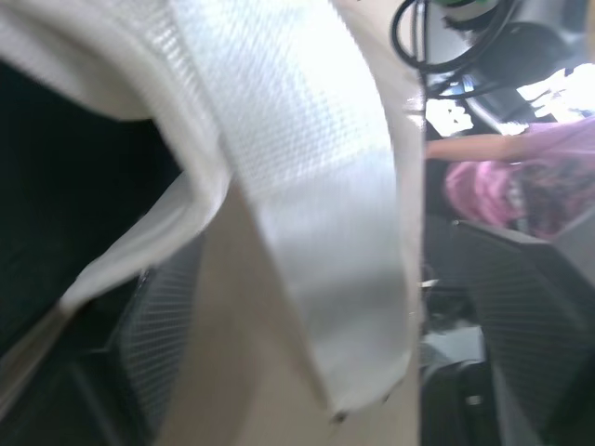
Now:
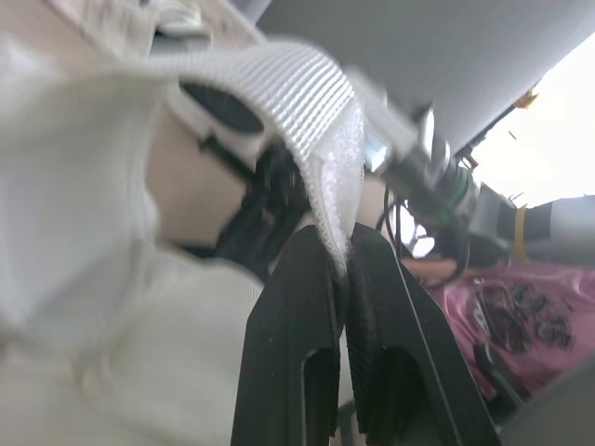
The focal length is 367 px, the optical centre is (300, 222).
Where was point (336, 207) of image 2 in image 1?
moved
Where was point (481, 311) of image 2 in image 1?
[517, 191]
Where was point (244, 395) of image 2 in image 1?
on the gripper
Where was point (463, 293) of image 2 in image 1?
[498, 174]
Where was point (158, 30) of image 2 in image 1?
out of view
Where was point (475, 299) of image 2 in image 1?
[511, 180]
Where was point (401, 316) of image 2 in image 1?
on the gripper
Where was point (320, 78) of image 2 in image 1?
moved
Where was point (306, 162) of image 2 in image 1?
moved
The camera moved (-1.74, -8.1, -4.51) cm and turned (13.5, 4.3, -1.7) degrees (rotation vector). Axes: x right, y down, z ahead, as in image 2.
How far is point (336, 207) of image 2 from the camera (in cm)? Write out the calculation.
Match in image 1: it moved, so can't triangulate
Depth by eye ≈ 7.4 cm
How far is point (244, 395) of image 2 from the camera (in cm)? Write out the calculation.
Match in image 1: it moves with the camera, so can't triangulate
Depth by eye ≈ 5.5 cm
